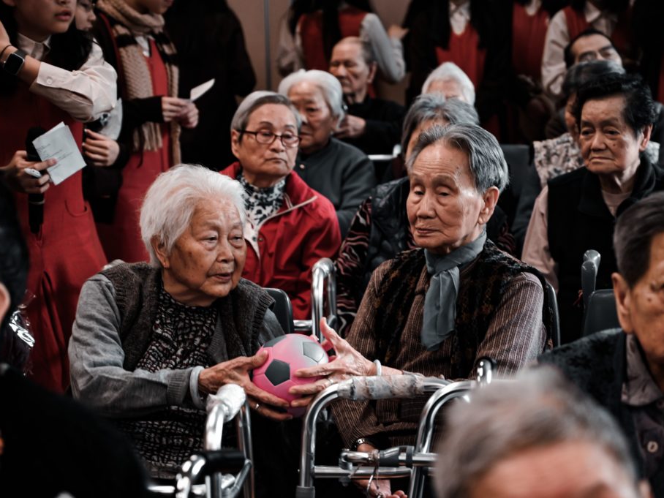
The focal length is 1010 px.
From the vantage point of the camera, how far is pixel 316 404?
87.5 inches

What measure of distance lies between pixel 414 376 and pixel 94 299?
0.89m

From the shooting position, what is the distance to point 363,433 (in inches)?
106

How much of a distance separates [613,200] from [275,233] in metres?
1.27

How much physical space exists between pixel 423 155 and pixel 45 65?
136cm

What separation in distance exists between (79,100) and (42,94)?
130 mm

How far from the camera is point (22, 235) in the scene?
5.59 feet

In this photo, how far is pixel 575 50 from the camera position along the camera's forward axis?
5283 millimetres

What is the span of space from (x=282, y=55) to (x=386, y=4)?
938 millimetres

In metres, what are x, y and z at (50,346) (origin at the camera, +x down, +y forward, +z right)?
(0.34, 3.53, -0.98)

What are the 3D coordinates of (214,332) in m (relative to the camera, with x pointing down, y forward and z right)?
(0.22, 2.73, -0.32)

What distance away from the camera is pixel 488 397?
1183 mm

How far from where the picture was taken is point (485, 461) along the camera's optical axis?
1135 mm

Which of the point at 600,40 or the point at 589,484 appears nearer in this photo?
the point at 589,484

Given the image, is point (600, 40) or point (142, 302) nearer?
point (142, 302)

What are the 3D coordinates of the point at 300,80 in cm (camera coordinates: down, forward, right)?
(-81, 486, -15)

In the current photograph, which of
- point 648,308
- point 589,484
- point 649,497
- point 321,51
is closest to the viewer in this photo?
point 589,484

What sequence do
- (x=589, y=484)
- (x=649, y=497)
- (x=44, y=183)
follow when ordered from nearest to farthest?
1. (x=589, y=484)
2. (x=649, y=497)
3. (x=44, y=183)

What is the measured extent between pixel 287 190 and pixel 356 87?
6.12 ft

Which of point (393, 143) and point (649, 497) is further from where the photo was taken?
point (393, 143)

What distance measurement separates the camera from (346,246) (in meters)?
3.71

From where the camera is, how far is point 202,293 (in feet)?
9.05

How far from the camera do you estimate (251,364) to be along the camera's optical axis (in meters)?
2.50
